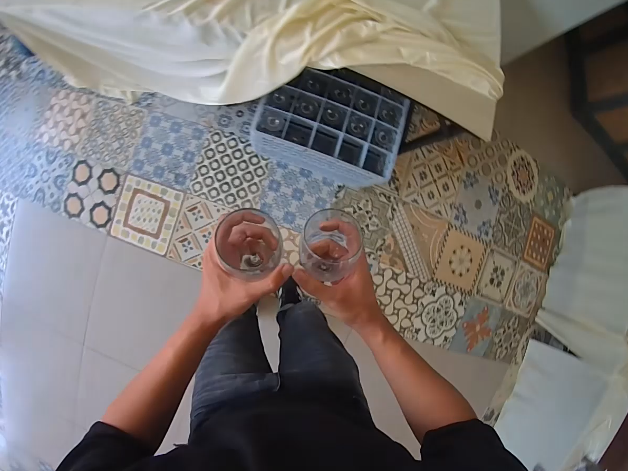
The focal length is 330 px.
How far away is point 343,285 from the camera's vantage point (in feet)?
1.388

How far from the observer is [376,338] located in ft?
1.406

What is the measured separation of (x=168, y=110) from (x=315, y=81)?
0.681m

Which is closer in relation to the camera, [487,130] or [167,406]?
[167,406]

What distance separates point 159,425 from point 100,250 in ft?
3.919

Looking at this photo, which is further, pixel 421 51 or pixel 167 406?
pixel 421 51

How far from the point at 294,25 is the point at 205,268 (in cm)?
56.9

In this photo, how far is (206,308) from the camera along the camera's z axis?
390 millimetres

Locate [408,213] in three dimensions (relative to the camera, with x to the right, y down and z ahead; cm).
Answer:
(45.0, -10.0, 148.9)

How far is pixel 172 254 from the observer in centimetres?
132.5

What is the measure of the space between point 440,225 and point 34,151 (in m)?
2.108

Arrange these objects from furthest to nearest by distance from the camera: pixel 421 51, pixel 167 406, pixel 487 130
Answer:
pixel 487 130
pixel 421 51
pixel 167 406

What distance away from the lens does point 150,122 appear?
124.8 cm

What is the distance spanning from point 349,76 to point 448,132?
1.311 feet

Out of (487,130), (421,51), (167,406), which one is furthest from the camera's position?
(487,130)

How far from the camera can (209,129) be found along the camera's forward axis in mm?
1298

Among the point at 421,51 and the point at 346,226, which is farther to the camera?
the point at 421,51

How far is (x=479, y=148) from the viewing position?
1.566m

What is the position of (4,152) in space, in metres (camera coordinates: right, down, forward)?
(-1.646, -0.463, 1.109)

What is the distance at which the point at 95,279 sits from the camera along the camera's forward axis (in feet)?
4.173

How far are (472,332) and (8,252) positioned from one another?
257.5cm

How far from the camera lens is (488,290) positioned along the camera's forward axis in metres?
1.621

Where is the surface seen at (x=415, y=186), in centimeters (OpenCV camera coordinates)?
(48.9, -22.8, 148.2)
